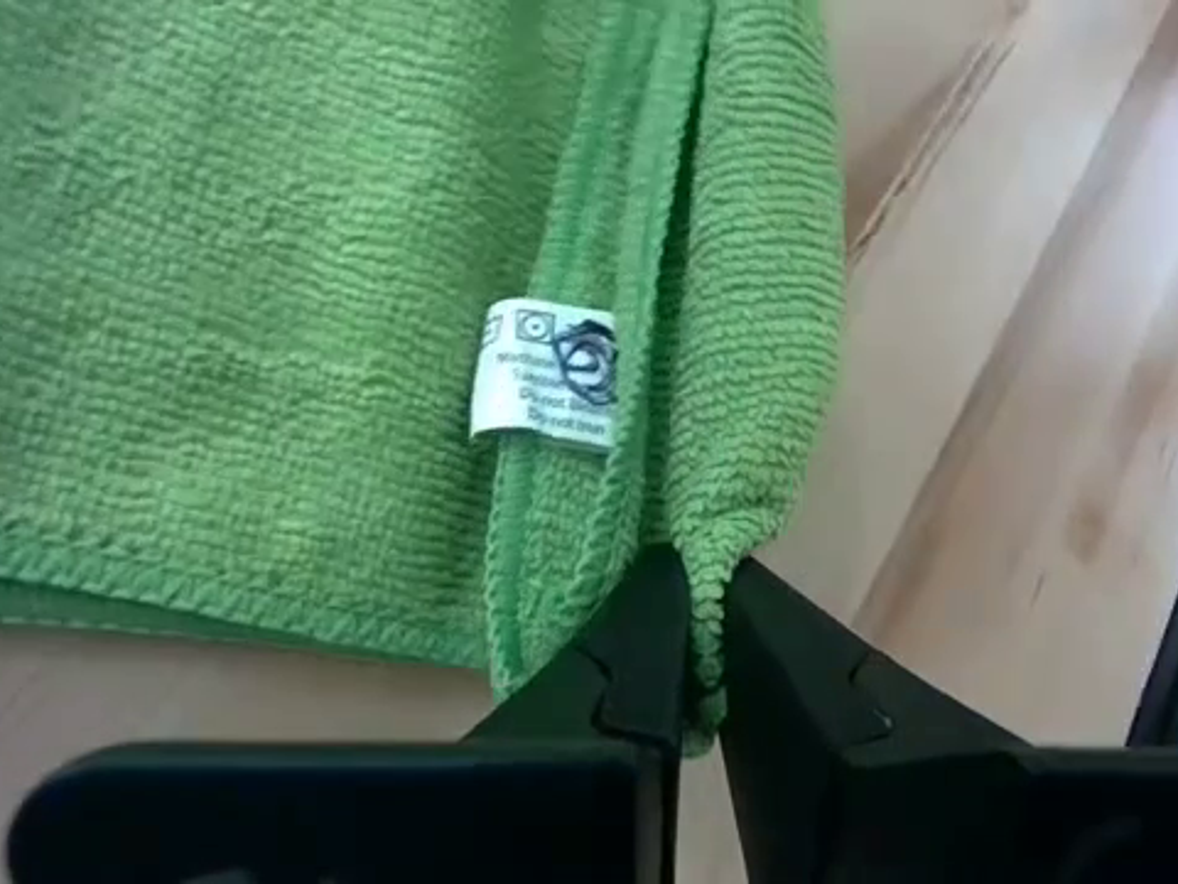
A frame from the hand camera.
Left or right: which direction should I push the green towel located at (207, 205) to widen its gap from the photo's centre line?
Answer: left
The green towel located at (207, 205) would linger in the frame longest under a pan in which direction, left or right?
Answer: left
